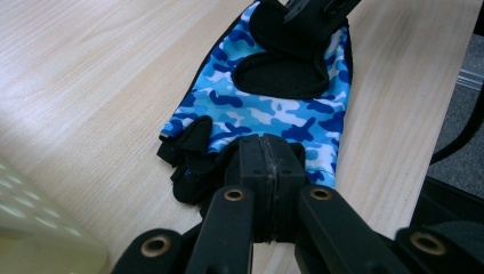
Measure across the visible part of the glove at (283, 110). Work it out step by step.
Physical size ≈ 8.8 cm
Endpoints: (186, 94), (343, 120)
Size in the image = sqrt((343 - 186)^2 + (120 - 94)^2) = 159 px
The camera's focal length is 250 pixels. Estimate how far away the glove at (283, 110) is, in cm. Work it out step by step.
Depth = focal length * physical size / size in the image = 250 * 8.8 / 159 = 13.8 cm
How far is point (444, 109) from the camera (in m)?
0.149
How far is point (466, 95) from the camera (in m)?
0.814
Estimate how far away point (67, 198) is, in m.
0.134
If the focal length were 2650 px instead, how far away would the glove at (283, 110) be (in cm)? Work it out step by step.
Depth = focal length * physical size / size in the image = 2650 * 8.8 / 159 = 146.7 cm
